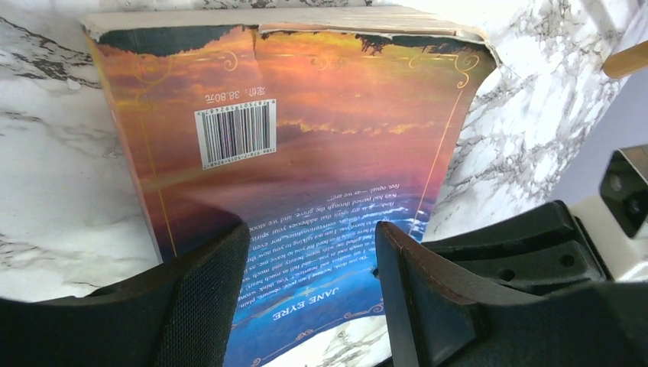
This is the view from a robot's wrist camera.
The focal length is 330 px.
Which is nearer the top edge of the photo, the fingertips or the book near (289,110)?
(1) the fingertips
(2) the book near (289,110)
(2) the book near (289,110)
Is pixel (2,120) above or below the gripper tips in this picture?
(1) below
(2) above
(2) above
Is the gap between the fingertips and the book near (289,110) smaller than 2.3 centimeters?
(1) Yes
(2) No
(2) No
